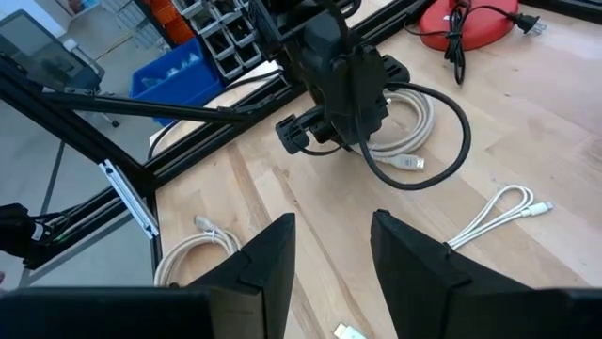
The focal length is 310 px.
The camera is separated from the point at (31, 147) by 124 inches.
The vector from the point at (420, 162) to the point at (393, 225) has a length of 13 inches.
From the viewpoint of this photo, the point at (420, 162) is 16 inches away.
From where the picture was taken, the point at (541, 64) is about 16 inches away.
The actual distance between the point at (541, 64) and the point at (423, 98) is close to 6 inches.
